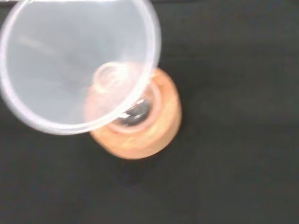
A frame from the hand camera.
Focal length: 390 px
[request] The surface at 63,220 and the surface at 214,53: distance? In millimetres, please.
[reply] 201
[request] distance from camera to the surface at 214,53? In millimetres, please.
[reply] 363
[request] Tell me the distance from the viewpoint to the surface at 99,176. In millimetres, please.
[reply] 342
[request] I'm trying to tell which is farther from the camera, the surface at 220,32 or the surface at 293,180.
[reply] surface at 220,32
[request] Checking: how far is the surface at 63,220 from my camera right now? In millimetres, please.
[reply] 334
[request] I need to know if the surface at 260,188 is closer than 200 mm to the camera. Return a boolean.
[reply] False
[request] how far the surface at 183,0 from the surface at 293,180
In millimetres, please.
[reply] 203
[request] Compute the depth of the surface at 183,0 in camera coordinates. In millimetres, please.
[reply] 388
